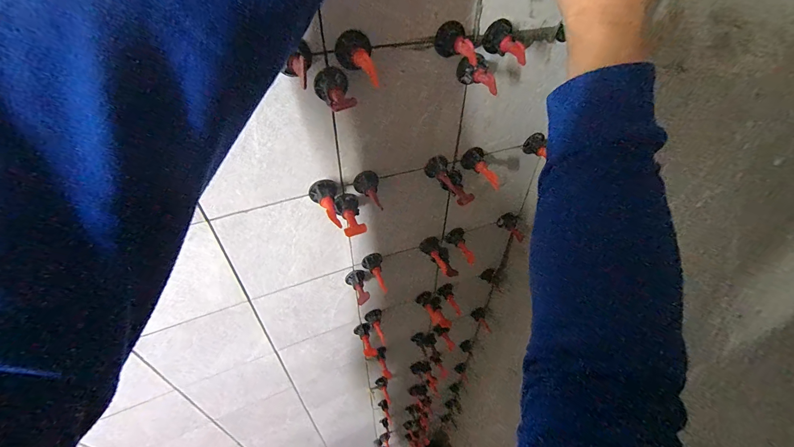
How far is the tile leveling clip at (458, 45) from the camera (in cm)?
31.5
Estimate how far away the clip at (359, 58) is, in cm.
28.9
